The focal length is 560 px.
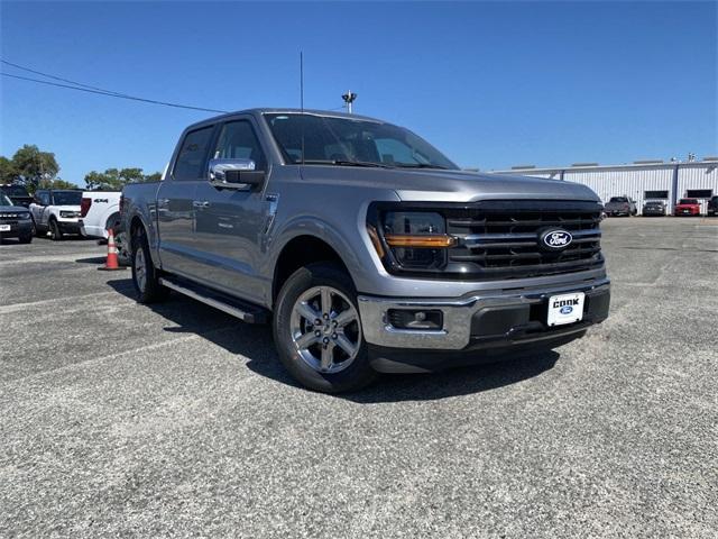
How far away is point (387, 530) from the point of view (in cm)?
213

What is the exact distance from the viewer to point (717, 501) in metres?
2.32

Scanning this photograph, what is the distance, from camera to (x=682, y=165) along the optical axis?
46.6 m

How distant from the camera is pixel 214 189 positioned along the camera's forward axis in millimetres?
4672

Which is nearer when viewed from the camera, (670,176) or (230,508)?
(230,508)

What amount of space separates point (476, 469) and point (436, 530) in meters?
0.52

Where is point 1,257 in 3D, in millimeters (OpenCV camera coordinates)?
(-7914, -261, 12469)

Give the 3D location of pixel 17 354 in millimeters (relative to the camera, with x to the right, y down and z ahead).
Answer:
(-2728, 677, 4496)

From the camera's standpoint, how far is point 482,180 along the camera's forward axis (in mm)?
3215

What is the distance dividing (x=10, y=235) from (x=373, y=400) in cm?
1632

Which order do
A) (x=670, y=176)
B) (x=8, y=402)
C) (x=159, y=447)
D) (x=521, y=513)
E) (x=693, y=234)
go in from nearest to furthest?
(x=521, y=513) < (x=159, y=447) < (x=8, y=402) < (x=693, y=234) < (x=670, y=176)

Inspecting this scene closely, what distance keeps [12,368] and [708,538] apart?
14.2 feet

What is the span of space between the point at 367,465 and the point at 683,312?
488 centimetres

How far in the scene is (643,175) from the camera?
1906 inches

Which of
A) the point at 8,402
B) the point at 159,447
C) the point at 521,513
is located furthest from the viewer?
the point at 8,402

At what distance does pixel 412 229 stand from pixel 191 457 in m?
1.60

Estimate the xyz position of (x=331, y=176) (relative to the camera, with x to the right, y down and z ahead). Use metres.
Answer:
(-0.17, -0.58, 3.55)

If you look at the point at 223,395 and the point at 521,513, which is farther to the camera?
the point at 223,395

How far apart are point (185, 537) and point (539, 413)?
202 centimetres

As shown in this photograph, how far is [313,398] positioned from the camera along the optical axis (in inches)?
136

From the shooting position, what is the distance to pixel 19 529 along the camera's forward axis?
7.02ft

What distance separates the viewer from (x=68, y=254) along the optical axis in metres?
13.1

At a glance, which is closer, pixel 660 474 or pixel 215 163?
pixel 660 474
